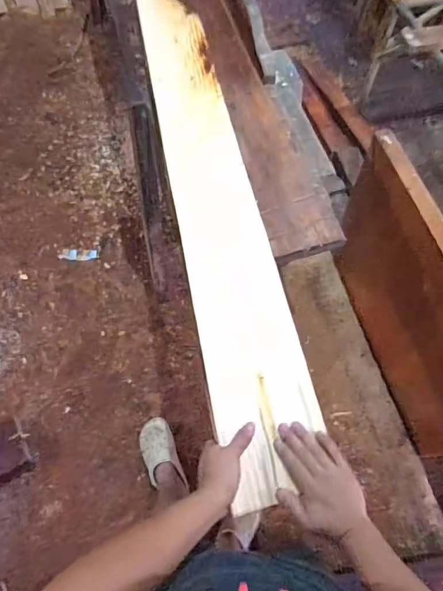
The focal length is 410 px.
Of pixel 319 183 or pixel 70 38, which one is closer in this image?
pixel 319 183

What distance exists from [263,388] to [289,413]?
0.181 ft

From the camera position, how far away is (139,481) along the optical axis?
127.5 cm

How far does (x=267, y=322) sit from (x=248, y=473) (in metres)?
0.243

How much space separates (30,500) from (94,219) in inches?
39.19

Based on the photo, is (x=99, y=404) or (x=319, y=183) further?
(x=99, y=404)

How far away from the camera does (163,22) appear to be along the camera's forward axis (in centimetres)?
101.9

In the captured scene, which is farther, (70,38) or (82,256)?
(70,38)

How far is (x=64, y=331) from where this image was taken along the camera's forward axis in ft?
4.846

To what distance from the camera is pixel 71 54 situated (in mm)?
1962

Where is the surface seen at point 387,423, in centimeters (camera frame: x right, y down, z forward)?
(52.6, 39.8, 131.0)

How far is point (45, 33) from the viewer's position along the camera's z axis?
199.2 centimetres

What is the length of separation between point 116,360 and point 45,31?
5.625 ft

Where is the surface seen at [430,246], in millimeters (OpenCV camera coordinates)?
(484, -116, 934)

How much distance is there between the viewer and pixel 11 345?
1436 mm

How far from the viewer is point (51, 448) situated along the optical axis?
1318 millimetres

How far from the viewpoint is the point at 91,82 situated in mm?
1923

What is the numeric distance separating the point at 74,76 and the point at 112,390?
149.9cm

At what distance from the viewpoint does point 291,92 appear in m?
1.047

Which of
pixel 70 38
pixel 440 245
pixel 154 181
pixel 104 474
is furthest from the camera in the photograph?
pixel 70 38

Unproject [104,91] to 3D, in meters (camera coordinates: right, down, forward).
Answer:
(-0.552, -0.973, 1.910)

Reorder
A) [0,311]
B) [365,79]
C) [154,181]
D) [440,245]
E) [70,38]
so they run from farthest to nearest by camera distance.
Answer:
[365,79]
[70,38]
[0,311]
[154,181]
[440,245]

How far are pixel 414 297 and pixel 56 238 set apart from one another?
1.298m
